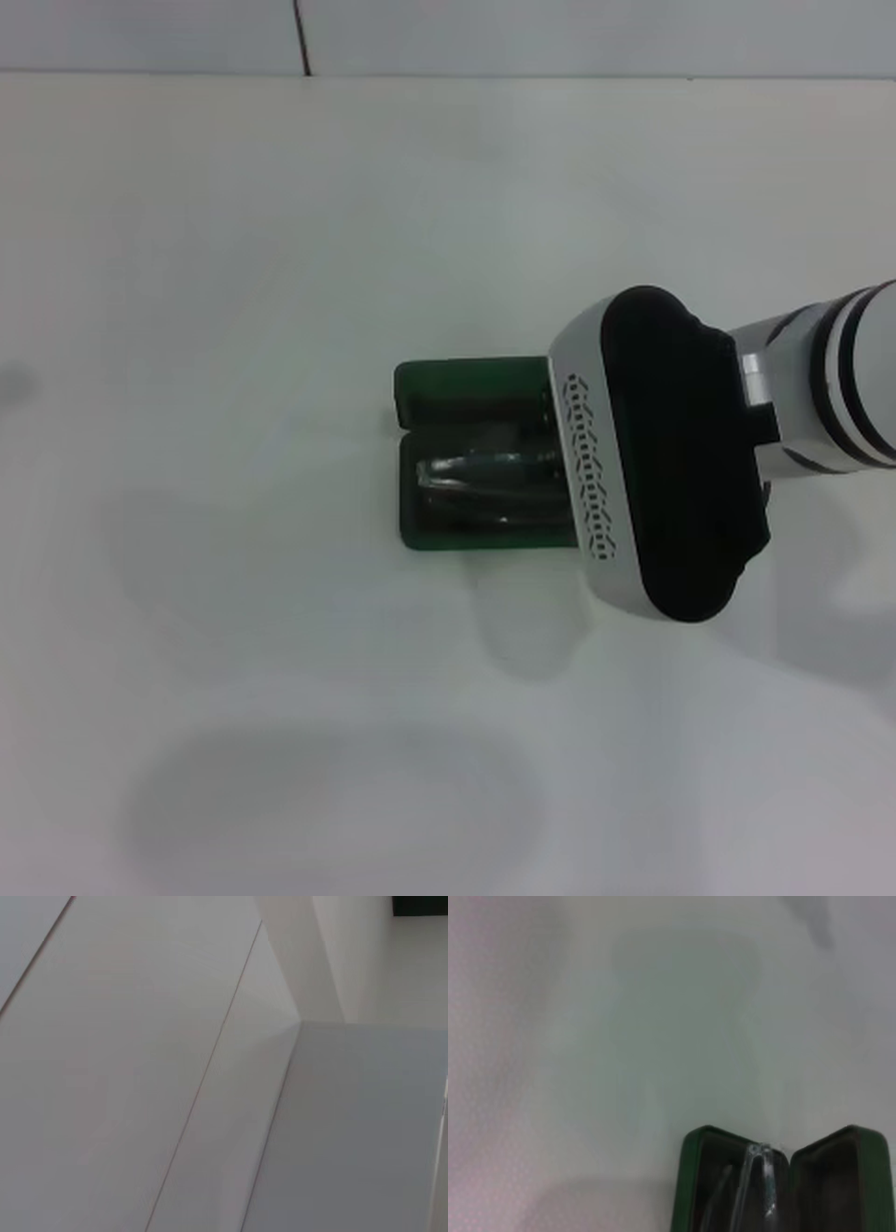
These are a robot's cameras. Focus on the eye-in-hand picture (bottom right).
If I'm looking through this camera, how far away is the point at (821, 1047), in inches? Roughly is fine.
12 in.
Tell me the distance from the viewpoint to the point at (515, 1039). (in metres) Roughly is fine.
0.19 m.
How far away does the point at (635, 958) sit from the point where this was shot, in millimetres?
241 mm.
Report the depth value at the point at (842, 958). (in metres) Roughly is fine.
0.37 m.
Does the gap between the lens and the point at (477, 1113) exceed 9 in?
No.
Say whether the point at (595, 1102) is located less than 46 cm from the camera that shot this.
Yes.
